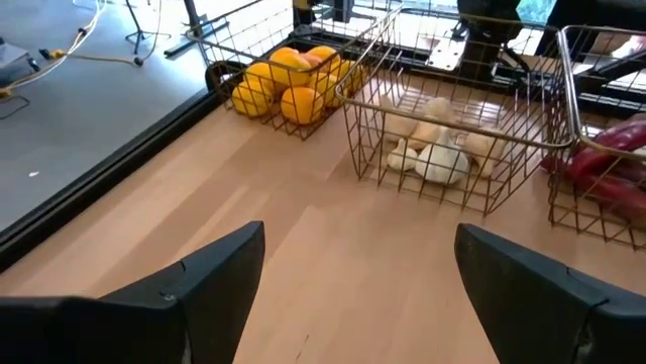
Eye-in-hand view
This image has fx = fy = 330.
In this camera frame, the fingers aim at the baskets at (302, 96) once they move up.
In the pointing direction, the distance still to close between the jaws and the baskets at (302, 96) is 0.388 m.
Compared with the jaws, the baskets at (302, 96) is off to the left.
